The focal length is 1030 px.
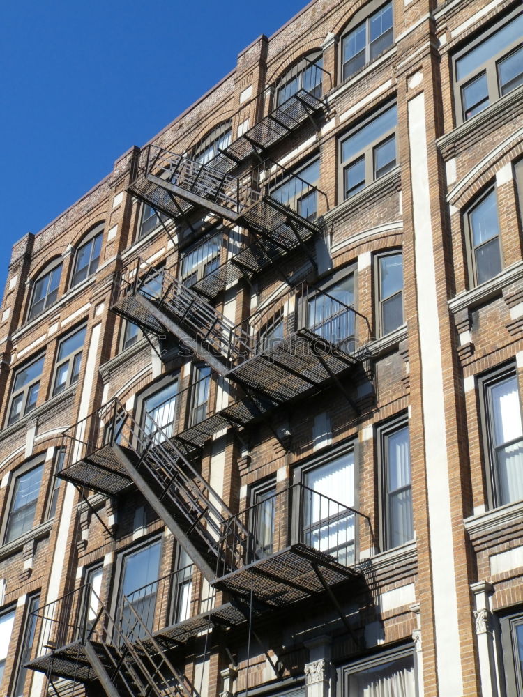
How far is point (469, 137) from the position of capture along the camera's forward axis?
20312 millimetres

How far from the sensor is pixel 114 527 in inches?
933

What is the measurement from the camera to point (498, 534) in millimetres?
15273

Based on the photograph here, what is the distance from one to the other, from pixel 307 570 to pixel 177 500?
5.06 meters

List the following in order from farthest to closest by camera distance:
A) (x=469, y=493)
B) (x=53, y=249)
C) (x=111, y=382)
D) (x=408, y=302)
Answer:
(x=53, y=249), (x=111, y=382), (x=408, y=302), (x=469, y=493)

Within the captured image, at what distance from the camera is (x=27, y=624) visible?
2512 cm

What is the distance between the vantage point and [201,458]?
22.3 meters

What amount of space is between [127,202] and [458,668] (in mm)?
20443

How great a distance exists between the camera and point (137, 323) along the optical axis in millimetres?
25688

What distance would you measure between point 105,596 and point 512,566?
10796mm

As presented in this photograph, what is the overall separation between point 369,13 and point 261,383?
11172mm

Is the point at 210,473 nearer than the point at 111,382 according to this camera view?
Yes

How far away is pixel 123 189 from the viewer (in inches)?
1251

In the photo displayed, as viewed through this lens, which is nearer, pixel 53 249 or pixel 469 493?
pixel 469 493

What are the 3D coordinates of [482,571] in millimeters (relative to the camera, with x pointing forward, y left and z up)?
(15219, -3264, -3305)

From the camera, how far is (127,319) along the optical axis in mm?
25797

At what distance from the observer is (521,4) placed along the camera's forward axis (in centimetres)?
2141

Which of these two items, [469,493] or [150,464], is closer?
[469,493]

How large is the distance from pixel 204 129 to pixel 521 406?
16605 millimetres

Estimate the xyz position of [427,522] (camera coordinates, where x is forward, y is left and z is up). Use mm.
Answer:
(16219, -2610, -2742)

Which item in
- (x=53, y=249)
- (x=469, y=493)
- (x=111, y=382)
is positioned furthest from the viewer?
(x=53, y=249)

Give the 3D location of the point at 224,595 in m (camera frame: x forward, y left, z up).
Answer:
(19.33, 0.70, -4.64)

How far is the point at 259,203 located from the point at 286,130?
3.70 metres
